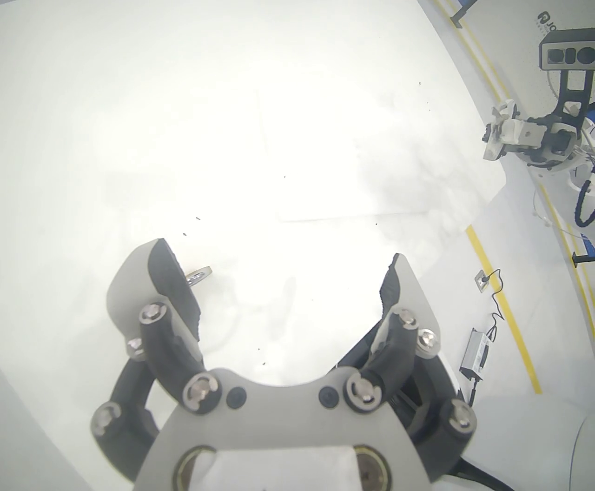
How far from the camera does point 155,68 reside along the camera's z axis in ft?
0.835

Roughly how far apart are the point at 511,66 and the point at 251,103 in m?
3.144

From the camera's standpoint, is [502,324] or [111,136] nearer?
[111,136]

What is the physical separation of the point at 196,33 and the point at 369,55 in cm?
32.6

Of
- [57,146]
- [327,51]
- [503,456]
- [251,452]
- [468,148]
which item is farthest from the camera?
[503,456]

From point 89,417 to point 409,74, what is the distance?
0.746m

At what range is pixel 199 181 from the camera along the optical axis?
0.847 feet

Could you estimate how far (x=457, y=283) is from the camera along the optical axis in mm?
1345

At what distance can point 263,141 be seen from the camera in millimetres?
298

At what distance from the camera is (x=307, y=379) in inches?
10.92

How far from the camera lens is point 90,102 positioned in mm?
223

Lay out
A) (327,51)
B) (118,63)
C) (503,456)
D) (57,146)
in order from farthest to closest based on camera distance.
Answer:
(503,456), (327,51), (118,63), (57,146)

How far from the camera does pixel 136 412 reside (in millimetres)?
66

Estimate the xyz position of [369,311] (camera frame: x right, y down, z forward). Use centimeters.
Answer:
(12.1, 10.0, 32.9)

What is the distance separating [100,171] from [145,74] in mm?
133

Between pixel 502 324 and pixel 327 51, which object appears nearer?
pixel 327 51

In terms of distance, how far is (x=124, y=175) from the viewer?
0.228 meters

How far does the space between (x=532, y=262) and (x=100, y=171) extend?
9.135ft

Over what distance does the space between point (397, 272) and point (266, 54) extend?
1.239 feet

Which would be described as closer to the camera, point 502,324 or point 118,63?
point 118,63

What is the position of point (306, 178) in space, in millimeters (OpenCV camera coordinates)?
(25, -95, 316)

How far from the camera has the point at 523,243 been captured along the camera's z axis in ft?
5.810

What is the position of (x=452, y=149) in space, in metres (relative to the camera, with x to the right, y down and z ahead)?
(0.371, -0.214, 0.484)
